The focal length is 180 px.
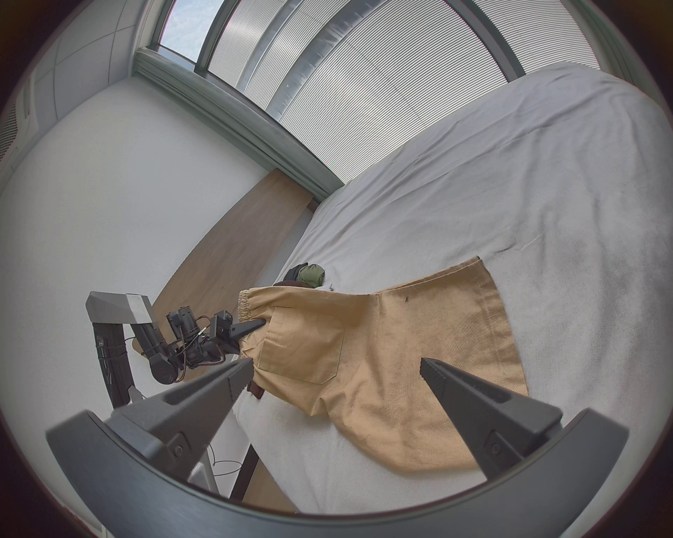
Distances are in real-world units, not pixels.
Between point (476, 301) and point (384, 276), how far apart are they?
0.195 m

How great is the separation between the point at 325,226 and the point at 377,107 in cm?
81.9

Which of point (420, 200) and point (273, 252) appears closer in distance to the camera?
point (420, 200)

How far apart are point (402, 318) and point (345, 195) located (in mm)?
918

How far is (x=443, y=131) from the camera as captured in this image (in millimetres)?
583

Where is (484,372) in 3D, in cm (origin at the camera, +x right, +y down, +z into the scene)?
(16.1, 11.3, 14.7)

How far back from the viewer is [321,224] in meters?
0.996

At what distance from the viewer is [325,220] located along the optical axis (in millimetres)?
986

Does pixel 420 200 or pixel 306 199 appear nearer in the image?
pixel 420 200

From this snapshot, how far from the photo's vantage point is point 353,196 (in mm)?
908

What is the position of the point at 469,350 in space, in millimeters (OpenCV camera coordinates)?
(159, 96, 175)

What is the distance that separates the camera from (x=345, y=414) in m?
0.223

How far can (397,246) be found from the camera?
1.304 feet

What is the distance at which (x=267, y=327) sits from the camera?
0.944 ft

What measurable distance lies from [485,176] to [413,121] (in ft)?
2.988

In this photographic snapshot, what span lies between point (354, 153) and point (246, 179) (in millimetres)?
817

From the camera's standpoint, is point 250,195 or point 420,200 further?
point 250,195

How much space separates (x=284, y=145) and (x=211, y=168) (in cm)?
54.9

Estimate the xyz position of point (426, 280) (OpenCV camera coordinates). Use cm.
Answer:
(14.5, 1.7, 27.5)

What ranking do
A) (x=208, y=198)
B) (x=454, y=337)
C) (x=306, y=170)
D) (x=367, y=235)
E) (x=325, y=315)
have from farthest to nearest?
(x=306, y=170) → (x=208, y=198) → (x=367, y=235) → (x=325, y=315) → (x=454, y=337)

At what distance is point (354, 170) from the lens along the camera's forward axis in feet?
4.089

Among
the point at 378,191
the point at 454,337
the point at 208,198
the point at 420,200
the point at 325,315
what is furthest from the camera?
the point at 208,198

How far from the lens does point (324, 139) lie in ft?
3.705
